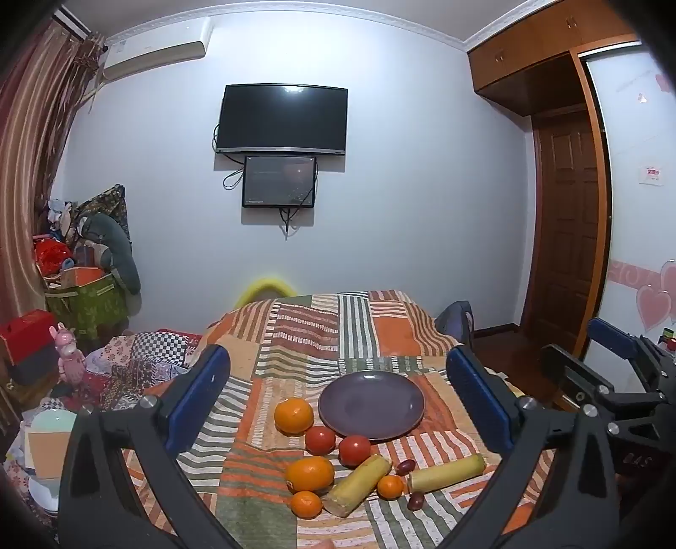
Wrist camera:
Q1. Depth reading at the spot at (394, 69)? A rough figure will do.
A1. The estimated depth of the spot at (394, 69) from the camera is 4 feet.

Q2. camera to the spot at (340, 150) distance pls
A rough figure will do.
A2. The estimated depth of the spot at (340, 150) from the camera is 4 feet.

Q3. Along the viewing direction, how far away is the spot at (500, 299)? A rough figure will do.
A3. The scene depth at the spot at (500, 299) is 6 feet.

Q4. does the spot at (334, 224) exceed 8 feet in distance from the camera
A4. no

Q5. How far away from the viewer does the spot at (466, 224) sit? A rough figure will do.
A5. The estimated depth of the spot at (466, 224) from the camera is 5 feet.

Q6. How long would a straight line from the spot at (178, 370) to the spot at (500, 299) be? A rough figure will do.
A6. The spot at (178, 370) and the spot at (500, 299) are 7 feet apart.

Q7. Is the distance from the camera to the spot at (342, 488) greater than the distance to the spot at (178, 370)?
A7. no

